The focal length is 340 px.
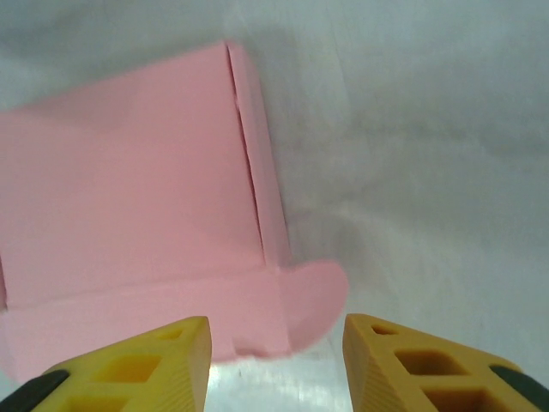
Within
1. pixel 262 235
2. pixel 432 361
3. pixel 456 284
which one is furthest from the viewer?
pixel 456 284

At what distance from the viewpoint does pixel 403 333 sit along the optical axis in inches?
3.03

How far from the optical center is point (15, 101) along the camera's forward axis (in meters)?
0.221

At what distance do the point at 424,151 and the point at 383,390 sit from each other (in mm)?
136

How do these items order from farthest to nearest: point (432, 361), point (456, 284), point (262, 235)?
point (456, 284), point (262, 235), point (432, 361)

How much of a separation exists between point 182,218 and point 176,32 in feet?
0.387

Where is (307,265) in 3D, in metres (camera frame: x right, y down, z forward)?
(0.017, 0.026, 0.151)

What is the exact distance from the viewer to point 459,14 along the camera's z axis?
0.165 meters

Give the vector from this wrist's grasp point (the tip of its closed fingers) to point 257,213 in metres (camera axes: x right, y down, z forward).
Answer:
(-0.007, -0.032, 0.053)

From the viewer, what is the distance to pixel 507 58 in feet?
0.528

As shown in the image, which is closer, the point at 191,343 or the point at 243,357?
the point at 191,343

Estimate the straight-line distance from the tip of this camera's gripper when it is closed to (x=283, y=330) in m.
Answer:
0.055

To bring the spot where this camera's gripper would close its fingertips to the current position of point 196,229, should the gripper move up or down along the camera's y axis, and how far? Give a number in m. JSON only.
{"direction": "up", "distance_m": 0.025}

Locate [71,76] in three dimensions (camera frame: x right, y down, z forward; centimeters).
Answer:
(-12.6, -8.3, 21.2)

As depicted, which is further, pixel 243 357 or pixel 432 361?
pixel 243 357

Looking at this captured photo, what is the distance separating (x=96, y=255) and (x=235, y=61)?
0.368 feet

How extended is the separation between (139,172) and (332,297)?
0.106 m

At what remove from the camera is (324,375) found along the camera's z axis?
0.180 meters

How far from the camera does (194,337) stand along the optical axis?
0.078m

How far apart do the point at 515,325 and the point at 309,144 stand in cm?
13.4

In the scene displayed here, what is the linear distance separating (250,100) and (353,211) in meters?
0.076

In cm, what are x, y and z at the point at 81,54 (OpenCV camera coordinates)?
(-11.9, -9.6, 21.0)

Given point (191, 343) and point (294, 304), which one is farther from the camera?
point (294, 304)

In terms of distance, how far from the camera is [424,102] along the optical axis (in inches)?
6.65

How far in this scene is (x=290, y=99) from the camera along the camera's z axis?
18.3 centimetres

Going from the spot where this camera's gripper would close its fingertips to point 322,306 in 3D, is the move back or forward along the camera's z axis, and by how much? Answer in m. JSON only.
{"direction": "forward", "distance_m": 0.059}

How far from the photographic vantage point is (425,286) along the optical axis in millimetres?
169
